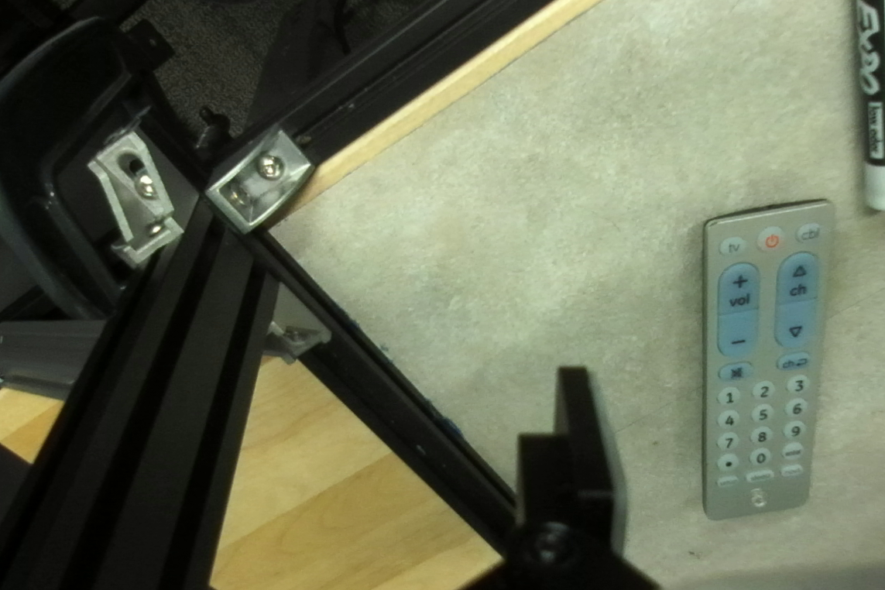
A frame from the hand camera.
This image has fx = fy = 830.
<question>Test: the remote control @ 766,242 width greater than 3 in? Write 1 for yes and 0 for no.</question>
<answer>0</answer>
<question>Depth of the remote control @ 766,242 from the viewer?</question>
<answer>Around 12.1 in</answer>
